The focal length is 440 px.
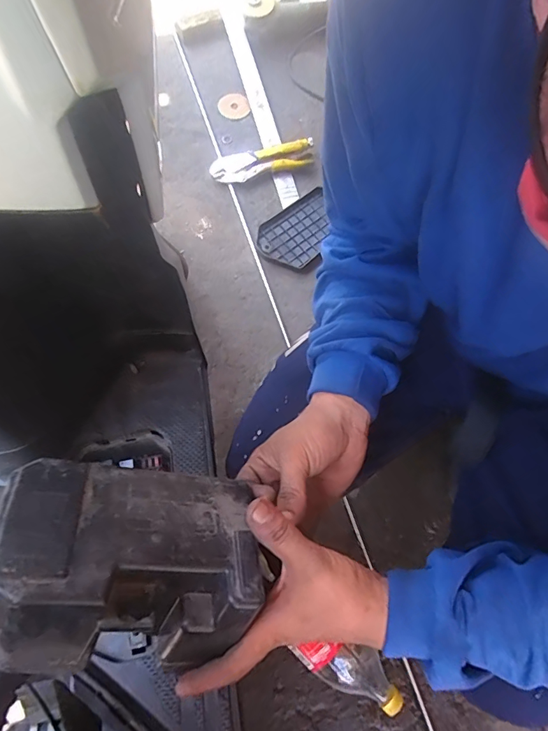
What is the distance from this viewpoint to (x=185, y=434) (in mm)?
469

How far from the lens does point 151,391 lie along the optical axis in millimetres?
499

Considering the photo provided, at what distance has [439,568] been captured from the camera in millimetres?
295

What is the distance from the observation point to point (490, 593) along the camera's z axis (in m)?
0.29

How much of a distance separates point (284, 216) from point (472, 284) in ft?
2.07

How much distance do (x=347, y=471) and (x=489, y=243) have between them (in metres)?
0.20

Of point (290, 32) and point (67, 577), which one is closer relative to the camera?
point (67, 577)

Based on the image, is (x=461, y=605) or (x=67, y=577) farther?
(x=461, y=605)

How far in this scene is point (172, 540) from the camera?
0.920 feet

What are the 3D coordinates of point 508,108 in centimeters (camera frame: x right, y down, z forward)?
(10.8, -11.9, 20.3)

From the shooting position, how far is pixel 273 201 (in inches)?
34.79

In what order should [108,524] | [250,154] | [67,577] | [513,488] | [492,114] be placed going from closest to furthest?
1. [492,114]
2. [67,577]
3. [108,524]
4. [513,488]
5. [250,154]

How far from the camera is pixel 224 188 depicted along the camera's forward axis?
0.90 m

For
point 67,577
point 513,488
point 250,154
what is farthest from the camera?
point 250,154

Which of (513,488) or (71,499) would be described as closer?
(71,499)

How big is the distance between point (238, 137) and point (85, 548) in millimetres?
902

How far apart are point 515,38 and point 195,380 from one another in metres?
0.40

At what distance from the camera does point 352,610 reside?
280mm

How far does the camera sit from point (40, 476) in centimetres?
27.7

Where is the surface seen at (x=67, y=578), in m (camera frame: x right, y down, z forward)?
(-0.112, 0.116, 0.239)

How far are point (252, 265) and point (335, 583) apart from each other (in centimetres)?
66.4

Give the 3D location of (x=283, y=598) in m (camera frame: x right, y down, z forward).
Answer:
(0.007, 0.155, 0.293)

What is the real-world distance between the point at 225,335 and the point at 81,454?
1.232ft
